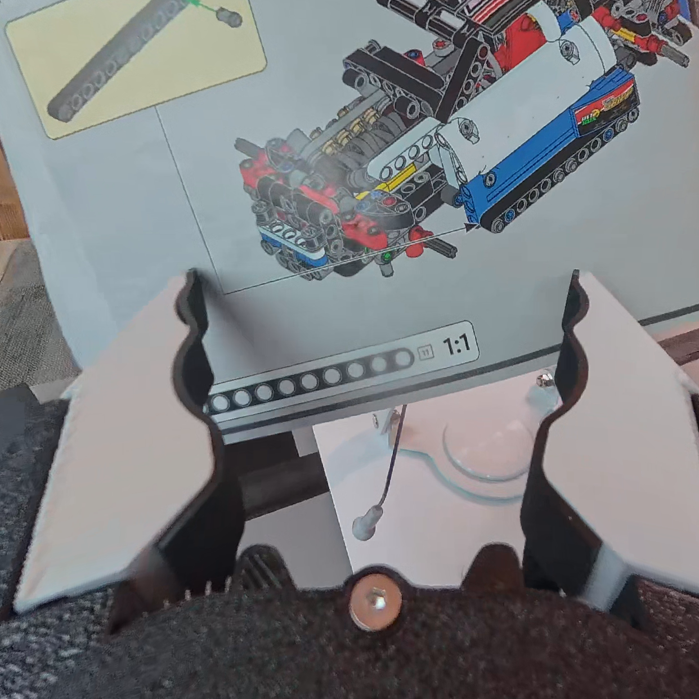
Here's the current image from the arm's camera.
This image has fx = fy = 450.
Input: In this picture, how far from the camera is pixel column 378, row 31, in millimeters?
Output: Close to 127 mm.
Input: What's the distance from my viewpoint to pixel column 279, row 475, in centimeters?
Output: Around 31.9 cm.
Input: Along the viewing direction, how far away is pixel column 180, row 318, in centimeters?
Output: 11.0 cm from the camera.
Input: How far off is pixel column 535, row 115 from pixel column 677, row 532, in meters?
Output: Just about 0.122 m.
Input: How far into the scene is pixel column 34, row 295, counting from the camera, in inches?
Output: I'd estimate 69.9 in.
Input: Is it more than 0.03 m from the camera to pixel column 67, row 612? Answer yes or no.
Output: Yes
